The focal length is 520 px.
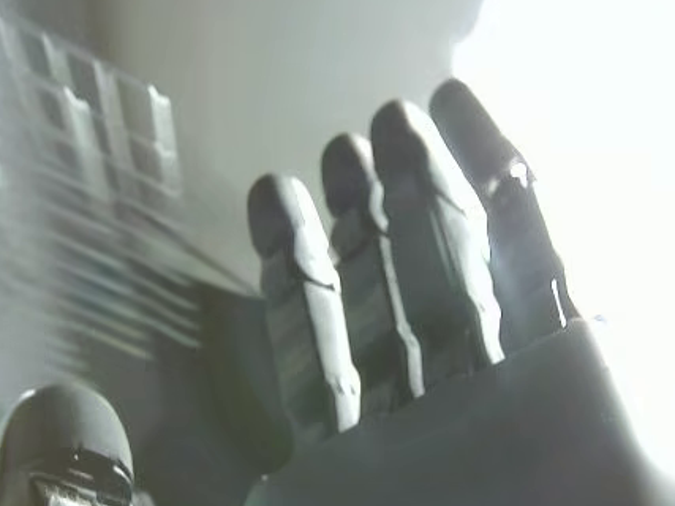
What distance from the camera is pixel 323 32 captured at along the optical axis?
0.422m

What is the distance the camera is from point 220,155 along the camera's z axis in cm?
52.5

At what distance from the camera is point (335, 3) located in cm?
40.6

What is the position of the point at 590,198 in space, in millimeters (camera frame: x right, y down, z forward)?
(226, -49, 458)

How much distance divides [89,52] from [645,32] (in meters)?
0.416

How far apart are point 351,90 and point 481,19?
11.3 cm

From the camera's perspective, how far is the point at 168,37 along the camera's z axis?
453mm

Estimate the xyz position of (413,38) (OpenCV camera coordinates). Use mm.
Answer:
(58, -158, 408)

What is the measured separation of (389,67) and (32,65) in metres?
0.255

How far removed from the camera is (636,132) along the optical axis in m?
0.408

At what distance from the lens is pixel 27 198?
1.456ft

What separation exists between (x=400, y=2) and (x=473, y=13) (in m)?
0.052

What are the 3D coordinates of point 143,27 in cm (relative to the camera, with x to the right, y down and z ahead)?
(-15.2, -17.6, 45.1)

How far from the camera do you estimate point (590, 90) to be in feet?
1.304

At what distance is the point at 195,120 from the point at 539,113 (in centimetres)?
30.0

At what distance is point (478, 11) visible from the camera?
384 millimetres

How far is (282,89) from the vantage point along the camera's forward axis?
0.461 m
